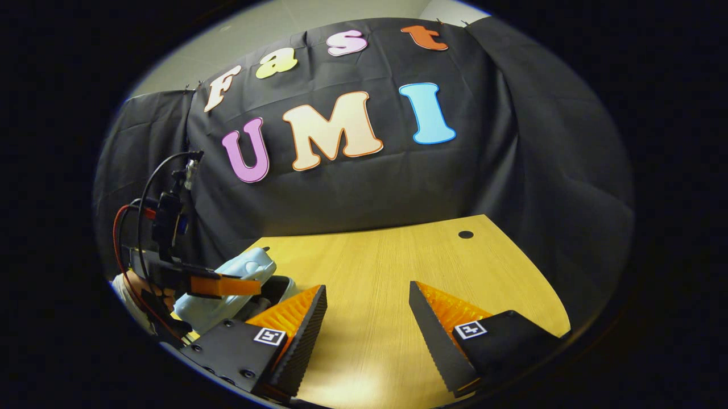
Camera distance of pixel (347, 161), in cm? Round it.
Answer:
70 centimeters.
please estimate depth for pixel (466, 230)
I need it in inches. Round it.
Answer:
26 inches.
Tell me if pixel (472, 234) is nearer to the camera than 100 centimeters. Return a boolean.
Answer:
True
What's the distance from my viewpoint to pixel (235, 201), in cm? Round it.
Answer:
78 centimeters.
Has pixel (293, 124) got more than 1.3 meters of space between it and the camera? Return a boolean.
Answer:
False
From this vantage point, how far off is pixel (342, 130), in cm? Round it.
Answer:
66 centimeters.
